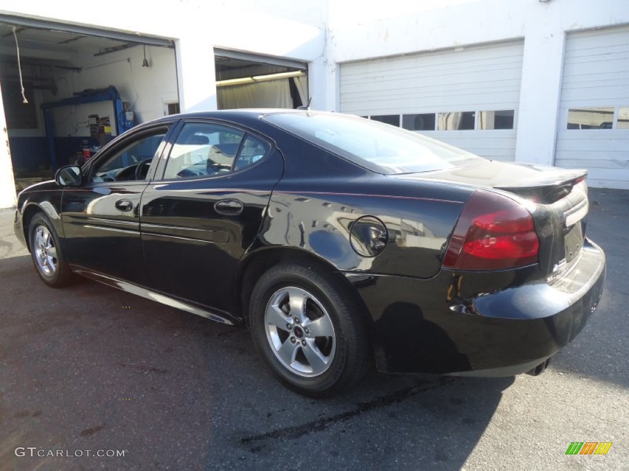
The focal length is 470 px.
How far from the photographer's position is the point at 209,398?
2578 millimetres

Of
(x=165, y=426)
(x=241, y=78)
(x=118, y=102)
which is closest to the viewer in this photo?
(x=165, y=426)

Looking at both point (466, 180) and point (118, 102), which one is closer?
point (466, 180)

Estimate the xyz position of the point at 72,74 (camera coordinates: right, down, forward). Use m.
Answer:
(-8.74, -5.81, 16.80)

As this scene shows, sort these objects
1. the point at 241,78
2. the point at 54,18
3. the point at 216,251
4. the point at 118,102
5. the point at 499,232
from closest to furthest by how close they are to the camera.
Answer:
the point at 499,232 → the point at 216,251 → the point at 54,18 → the point at 118,102 → the point at 241,78

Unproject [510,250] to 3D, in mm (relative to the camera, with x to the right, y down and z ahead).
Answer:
(829, 64, 1967)

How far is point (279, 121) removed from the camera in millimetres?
2850

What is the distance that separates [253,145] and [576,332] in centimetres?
198

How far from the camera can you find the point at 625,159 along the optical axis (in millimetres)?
10352

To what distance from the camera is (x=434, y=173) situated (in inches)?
96.3

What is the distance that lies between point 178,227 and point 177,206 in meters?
0.13

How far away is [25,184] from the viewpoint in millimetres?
13938

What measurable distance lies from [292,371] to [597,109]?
35.5 feet

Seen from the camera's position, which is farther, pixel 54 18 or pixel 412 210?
pixel 54 18

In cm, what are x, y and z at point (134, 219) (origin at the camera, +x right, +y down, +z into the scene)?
(-125, -11, 324)

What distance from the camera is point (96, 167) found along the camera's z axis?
3.82m

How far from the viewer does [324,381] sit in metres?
2.43

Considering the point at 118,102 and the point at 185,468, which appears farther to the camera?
the point at 118,102

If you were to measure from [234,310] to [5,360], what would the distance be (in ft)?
5.23

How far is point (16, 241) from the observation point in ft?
21.7

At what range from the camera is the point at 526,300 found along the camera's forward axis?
1.97 metres

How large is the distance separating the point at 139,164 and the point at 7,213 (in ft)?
21.9

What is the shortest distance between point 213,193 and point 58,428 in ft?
4.81
